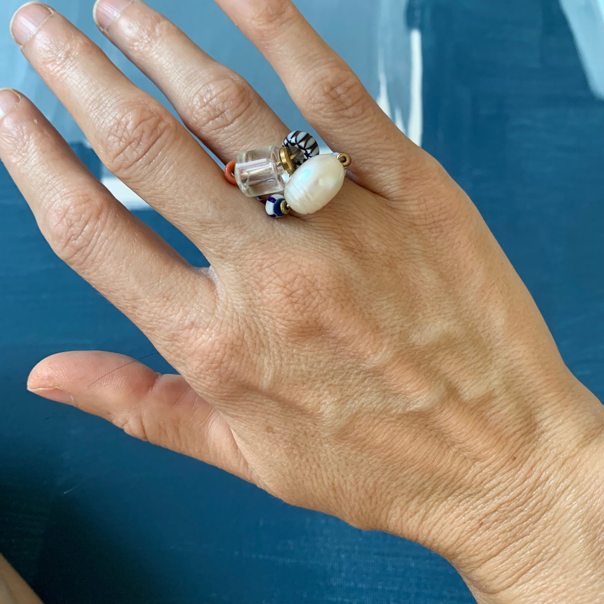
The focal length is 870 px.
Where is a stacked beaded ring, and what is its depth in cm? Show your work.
Location: (290, 174)
Edge pixels: (225, 176), (345, 173)
Size in pixels = sqrt((345 - 225)**2 + (176 - 173)**2) = 120 px
True size ~ 3.2 cm
Distance from the camera = focal length * true size / size in pixels = 870 * 3.2 / 120 = 23.2 cm
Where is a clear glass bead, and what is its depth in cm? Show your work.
Location: (260, 172)
Edge pixels: (234, 169), (286, 174)
Size in pixels = sqrt((286 - 234)**2 + (174 - 169)**2) = 52 px
True size ~ 1.4 cm
Distance from the camera = focal length * true size / size in pixels = 870 * 1.4 / 52 = 23.4 cm
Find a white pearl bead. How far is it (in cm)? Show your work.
Location: (314, 184)
Edge pixels: (290, 207), (339, 161)
Size in pixels = sqrt((339 - 290)**2 + (207 - 161)**2) = 67 px
True size ~ 1.7 cm
Distance from the camera = focal length * true size / size in pixels = 870 * 1.7 / 67 = 22.1 cm
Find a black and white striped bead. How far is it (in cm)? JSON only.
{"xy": [302, 145], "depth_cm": 23.4}
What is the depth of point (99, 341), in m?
0.317
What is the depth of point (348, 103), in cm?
24.4
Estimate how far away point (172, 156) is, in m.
0.238
